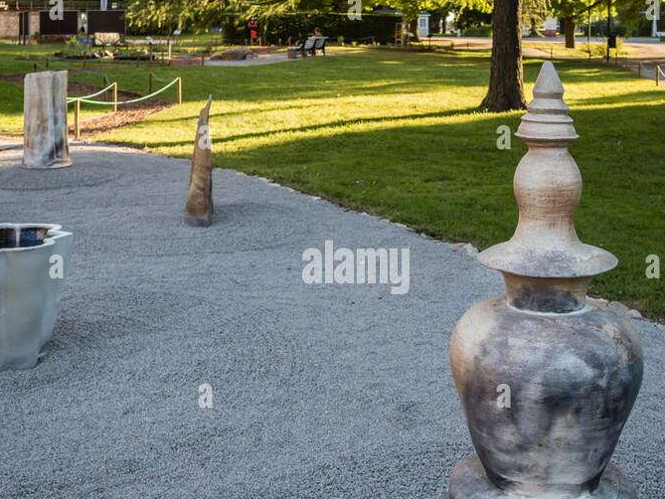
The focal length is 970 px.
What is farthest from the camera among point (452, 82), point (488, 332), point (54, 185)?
point (452, 82)

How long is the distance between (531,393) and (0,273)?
15.4 feet

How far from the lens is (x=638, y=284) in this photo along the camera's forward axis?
9.81 m

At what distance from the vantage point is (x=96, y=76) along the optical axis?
34.9 metres

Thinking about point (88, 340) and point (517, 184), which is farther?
point (88, 340)

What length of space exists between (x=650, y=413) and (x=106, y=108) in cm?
2171

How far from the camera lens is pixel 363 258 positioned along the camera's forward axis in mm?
10942

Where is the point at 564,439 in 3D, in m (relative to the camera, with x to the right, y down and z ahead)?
(1.06, 0.87, 4.35)

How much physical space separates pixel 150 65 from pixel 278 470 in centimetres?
3755

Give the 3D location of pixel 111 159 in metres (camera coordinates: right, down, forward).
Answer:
(-4.15, -1.68, 18.51)

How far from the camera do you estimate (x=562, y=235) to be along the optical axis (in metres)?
4.49

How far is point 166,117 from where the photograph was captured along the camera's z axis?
2493 centimetres

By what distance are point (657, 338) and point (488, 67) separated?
1499 inches

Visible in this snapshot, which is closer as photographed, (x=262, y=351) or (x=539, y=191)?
(x=539, y=191)

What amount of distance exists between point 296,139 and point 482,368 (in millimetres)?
17039

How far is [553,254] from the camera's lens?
4.44m

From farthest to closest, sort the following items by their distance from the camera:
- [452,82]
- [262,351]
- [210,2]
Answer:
1. [452,82]
2. [210,2]
3. [262,351]

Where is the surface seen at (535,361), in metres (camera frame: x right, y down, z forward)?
(0.90, 0.50, 4.27)

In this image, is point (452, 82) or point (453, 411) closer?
point (453, 411)

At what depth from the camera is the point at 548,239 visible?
4490 millimetres

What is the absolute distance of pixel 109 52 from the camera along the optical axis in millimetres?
46043

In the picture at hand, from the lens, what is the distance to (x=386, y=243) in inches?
463

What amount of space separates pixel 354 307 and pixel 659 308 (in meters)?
2.88
